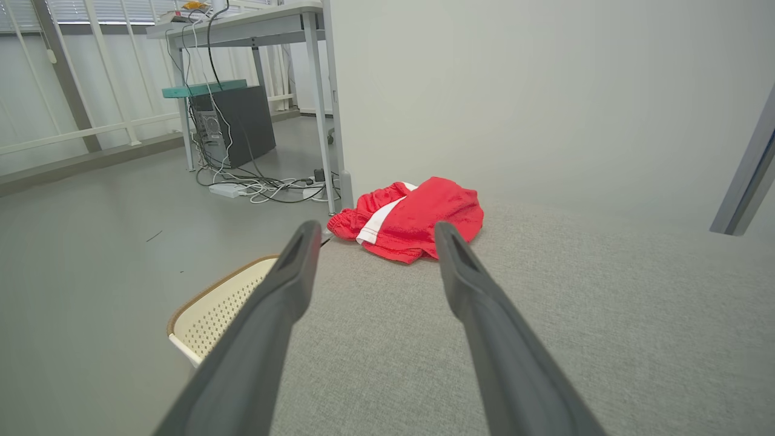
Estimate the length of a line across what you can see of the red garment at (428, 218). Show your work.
Physical size ≈ 20.6 cm
Opposite edges: (333, 233), (482, 210)
Size in the image = √((482 − 333)² + (233 − 210)²) = 151 px
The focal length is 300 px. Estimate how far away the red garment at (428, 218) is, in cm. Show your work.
Depth = focal length × physical size / size in the image = 300 × 20.6 / 151 = 40.9 cm
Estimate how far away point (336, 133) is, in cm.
98.6
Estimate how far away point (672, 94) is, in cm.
54.9
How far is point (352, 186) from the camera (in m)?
1.055
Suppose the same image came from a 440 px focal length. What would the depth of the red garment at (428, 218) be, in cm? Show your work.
Depth = focal length × physical size / size in the image = 440 × 20.6 / 151 = 60.0 cm
